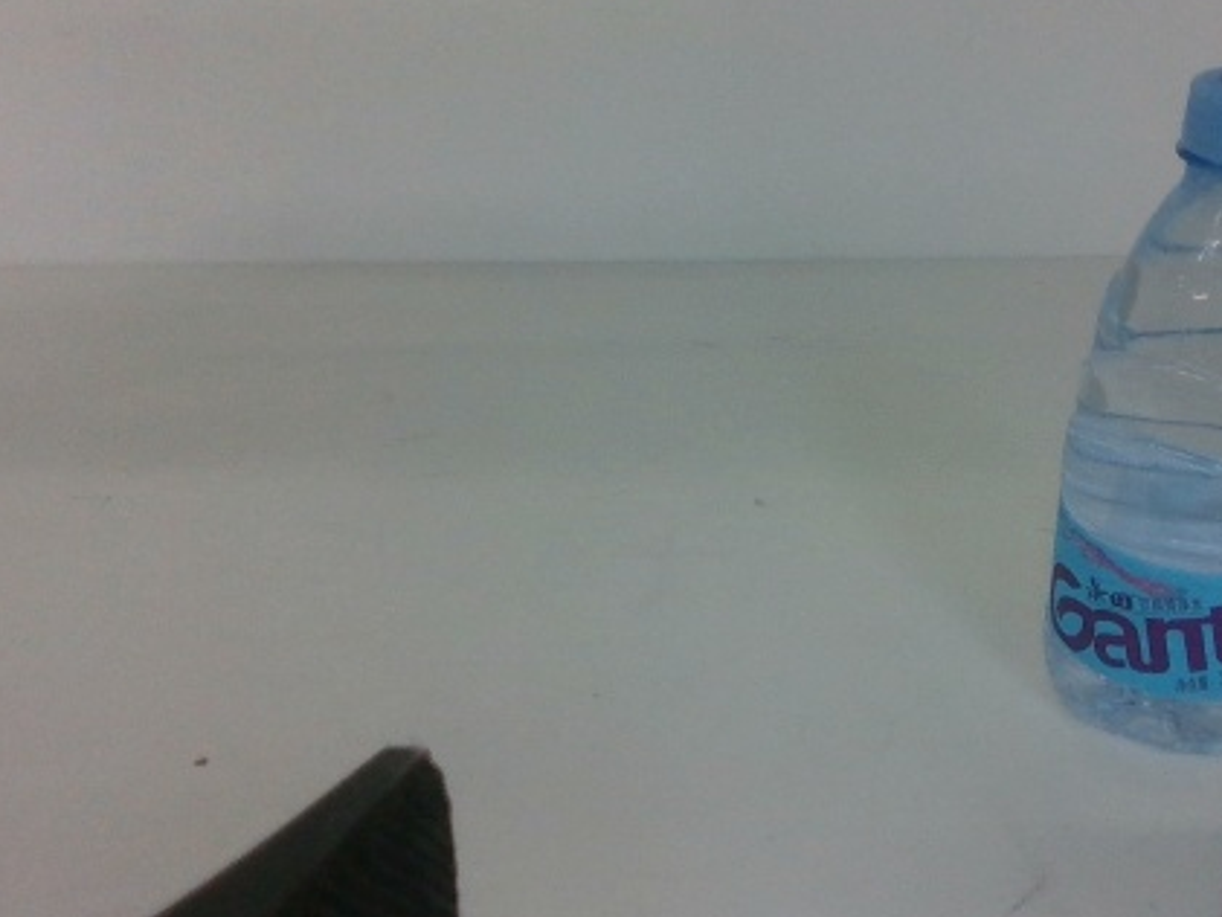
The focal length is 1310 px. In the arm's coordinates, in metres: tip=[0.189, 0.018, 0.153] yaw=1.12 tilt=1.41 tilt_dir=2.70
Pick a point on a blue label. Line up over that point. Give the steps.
Blue label: pixel (1188, 634)
Where the gripper would land: below the picture
Error right in the picture ≈ 0.087 m
Error up in the picture ≈ 0.170 m
Picture right, in the arm's axes = (cos(yaw), sin(yaw)) = (cos(1.12), sin(1.12)) = (0.436, 0.900)
Picture up, in the arm's axes = (-sin(yaw), cos(yaw)) = (-0.900, 0.436)
Move = error right · picture right + error up · picture up = 0.087 · (0.436, 0.900) + 0.170 · (-0.900, 0.436) = (-0.115, 0.152) m
New position = tip + move = (0.189, 0.018) + (-0.115, 0.152) = (0.074, 0.170) m
Length of the move = √((-0.115)² + 0.152²) = 0.191 m
Lined up already (within 0.02 m)? 0.191 ≥ 0.02, so no
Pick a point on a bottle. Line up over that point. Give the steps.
Bottle: pixel (1214, 407)
Where the gripper would land: below the picture
Error right in the picture ≈ 0.087 m
Error up in the picture ≈ 0.174 m
Picture right, in the arm's axes = (cos(yaw), sin(yaw)) = (cos(1.12), sin(1.12)) = (0.436, 0.900)
Picture up, in the arm's axes = (-sin(yaw), cos(yaw)) = (-0.900, 0.436)
Move = error right · picture right + error up · picture up = 0.087 · (0.436, 0.900) + 0.174 · (-0.900, 0.436) = (-0.119, 0.154) m
New position = tip + move = (0.189, 0.018) + (-0.119, 0.154) = (0.070, 0.172) m
Length of the move = √((-0.119)² + 0.154²) = 0.195 m
Lined up already (within 0.02 m)? 0.195 ≥ 0.02, so no
